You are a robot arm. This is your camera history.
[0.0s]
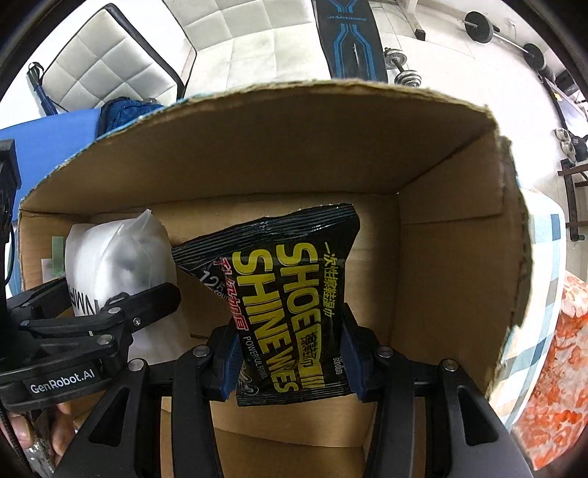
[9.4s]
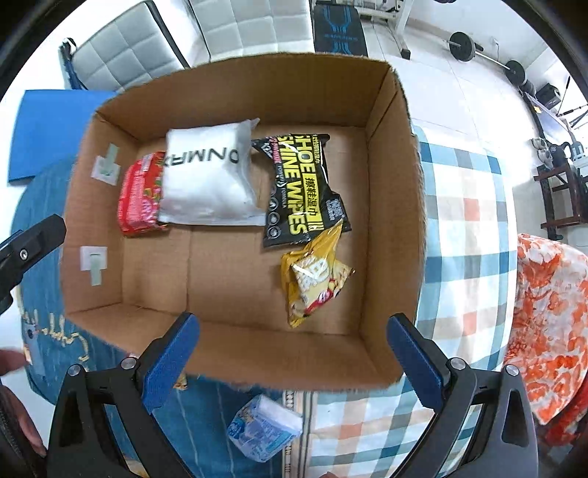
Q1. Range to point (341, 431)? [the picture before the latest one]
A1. Point (341, 431) lies at roughly 18.6 centimetres from the camera.

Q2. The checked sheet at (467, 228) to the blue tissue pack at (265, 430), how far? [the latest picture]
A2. From the checked sheet at (467, 228) to the blue tissue pack at (265, 430) it is 40.4 centimetres.

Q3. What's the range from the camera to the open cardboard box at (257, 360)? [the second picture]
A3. The camera is separated from the open cardboard box at (257, 360) by 19.0 centimetres.

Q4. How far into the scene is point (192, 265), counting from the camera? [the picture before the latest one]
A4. Looking through the camera, point (192, 265) is about 8.9 centimetres away.

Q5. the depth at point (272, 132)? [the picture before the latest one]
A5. Measured from the camera, point (272, 132) is 8.6 centimetres away.

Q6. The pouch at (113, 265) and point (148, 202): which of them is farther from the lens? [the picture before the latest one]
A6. Between the pouch at (113, 265) and point (148, 202), the one lying at greater depth is point (148, 202).

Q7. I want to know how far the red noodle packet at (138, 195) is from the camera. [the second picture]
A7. Relative to the camera, the red noodle packet at (138, 195) sits at a depth of 24.6 centimetres.

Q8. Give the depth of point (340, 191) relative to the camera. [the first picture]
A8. Point (340, 191) lies at roughly 17.5 centimetres from the camera.

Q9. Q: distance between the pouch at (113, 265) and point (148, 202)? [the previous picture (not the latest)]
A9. The distance from the pouch at (113, 265) to point (148, 202) is 11.5 centimetres.

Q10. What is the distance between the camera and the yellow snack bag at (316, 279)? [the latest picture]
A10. In camera coordinates, the yellow snack bag at (316, 279) has a depth of 20.7 centimetres.

